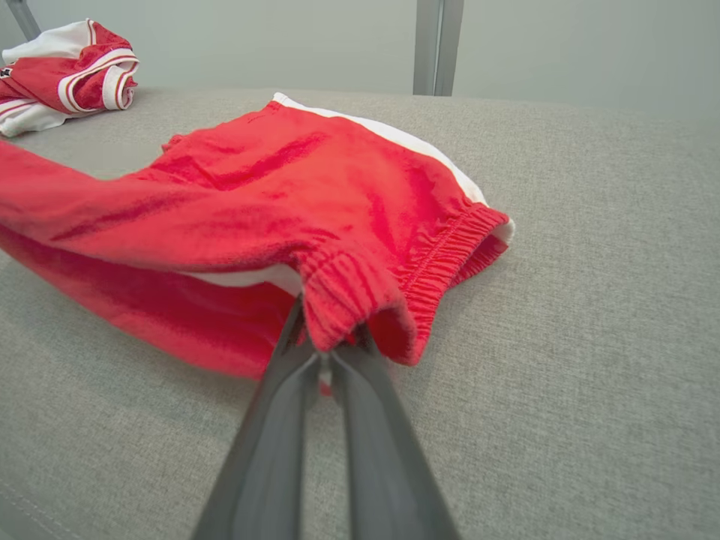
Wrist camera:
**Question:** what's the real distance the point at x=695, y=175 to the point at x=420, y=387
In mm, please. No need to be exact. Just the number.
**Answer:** 256

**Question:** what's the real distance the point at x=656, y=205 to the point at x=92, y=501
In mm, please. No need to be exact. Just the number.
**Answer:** 353

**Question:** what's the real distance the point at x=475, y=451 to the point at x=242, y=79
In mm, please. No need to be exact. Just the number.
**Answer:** 775

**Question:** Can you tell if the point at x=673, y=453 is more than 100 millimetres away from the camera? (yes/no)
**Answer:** yes

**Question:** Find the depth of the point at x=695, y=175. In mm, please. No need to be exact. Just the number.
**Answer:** 275

